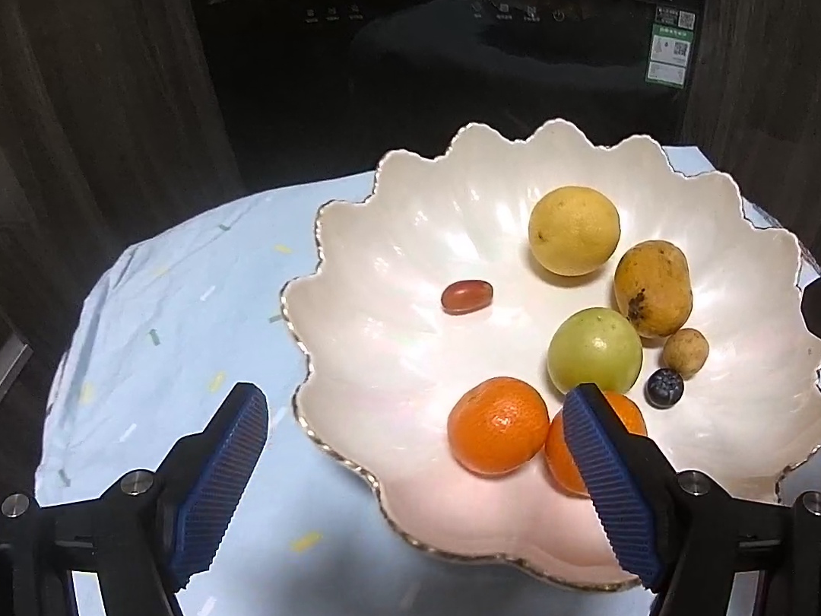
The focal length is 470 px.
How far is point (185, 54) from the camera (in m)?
0.523
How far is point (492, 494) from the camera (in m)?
0.188
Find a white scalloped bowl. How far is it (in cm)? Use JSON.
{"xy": [388, 361], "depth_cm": 24.0}
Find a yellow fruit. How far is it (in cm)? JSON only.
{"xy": [574, 224], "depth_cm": 25.1}
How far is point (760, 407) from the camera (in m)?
0.183
